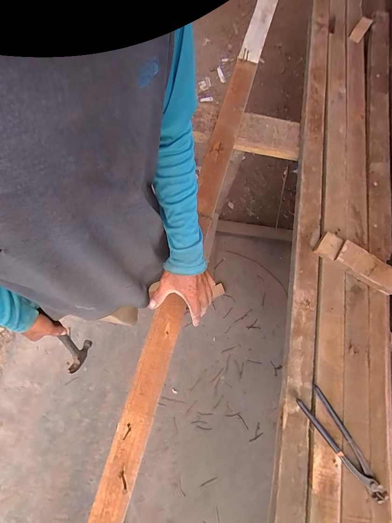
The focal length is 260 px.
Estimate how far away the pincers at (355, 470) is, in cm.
51.9
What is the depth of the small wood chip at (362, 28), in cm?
88.7
